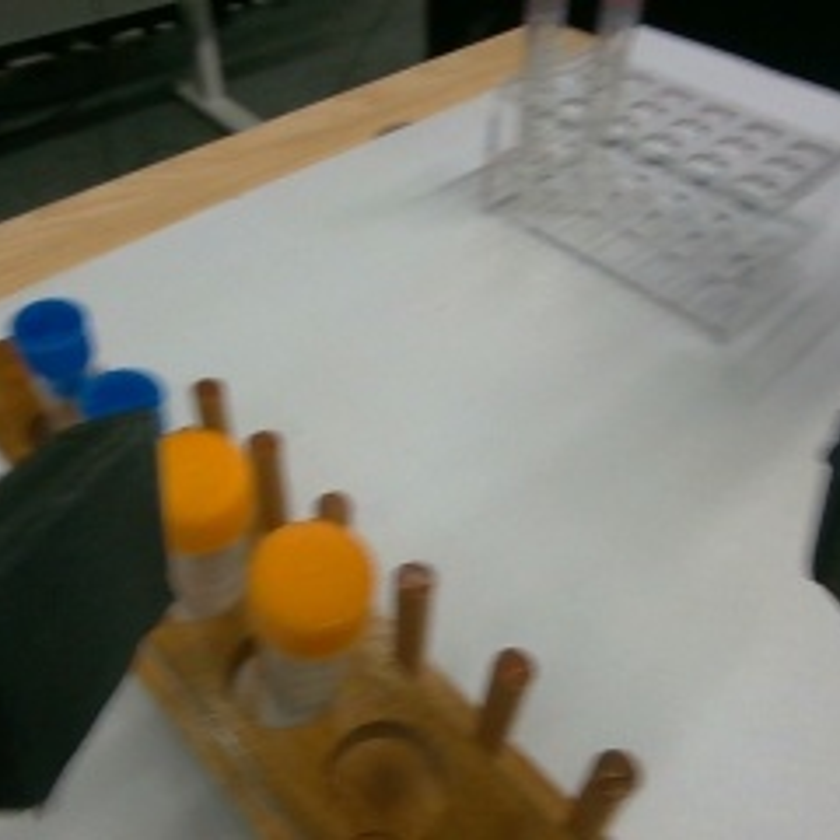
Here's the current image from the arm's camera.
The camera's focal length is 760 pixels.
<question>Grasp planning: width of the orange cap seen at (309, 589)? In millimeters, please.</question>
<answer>Approx. 20 millimetres.</answer>
